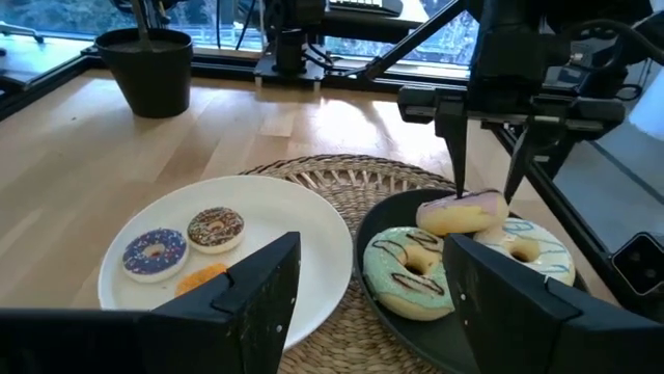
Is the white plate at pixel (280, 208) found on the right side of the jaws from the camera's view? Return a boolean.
False
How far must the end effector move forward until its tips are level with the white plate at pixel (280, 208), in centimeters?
20.5 cm ahead.
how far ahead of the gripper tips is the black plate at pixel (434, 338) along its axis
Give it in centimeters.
That'd be 8.4 cm.
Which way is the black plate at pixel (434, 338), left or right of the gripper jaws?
Looks like right.
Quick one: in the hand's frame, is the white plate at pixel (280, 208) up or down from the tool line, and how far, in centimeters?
For the arm to point straight at the white plate at pixel (280, 208), its up/down shift in the gripper frame is 7.2 cm down.
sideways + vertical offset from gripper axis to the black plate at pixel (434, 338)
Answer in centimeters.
To center the black plate at pixel (434, 338) on the tool axis, the gripper moves 5.7 cm right and 11.7 cm down.
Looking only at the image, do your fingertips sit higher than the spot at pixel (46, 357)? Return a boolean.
True.
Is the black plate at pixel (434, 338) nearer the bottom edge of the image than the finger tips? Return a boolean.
True.
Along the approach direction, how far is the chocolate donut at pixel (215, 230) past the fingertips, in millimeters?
The chocolate donut at pixel (215, 230) is 154 mm ahead.
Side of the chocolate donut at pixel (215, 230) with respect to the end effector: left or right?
Hmm, left.
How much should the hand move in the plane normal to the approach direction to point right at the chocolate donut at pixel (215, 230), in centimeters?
In the end effector's frame, pointing the fingers straight at the chocolate donut at pixel (215, 230) calls for a shift of 11.0 cm left and 7.1 cm down.
